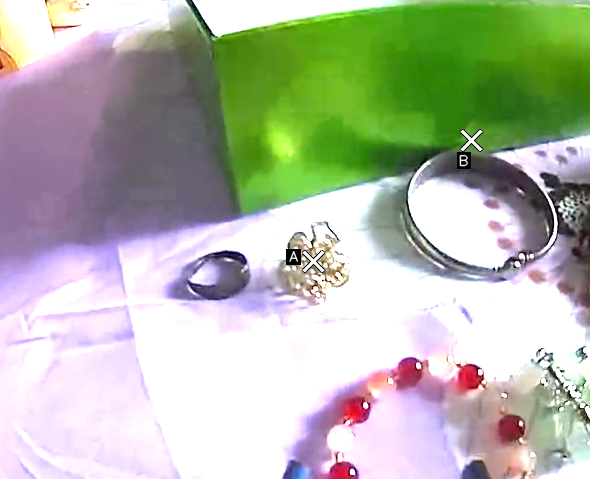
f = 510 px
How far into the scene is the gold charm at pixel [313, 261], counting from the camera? 161mm
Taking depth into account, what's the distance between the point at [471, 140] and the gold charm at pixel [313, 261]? 91mm
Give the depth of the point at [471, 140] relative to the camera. 199mm
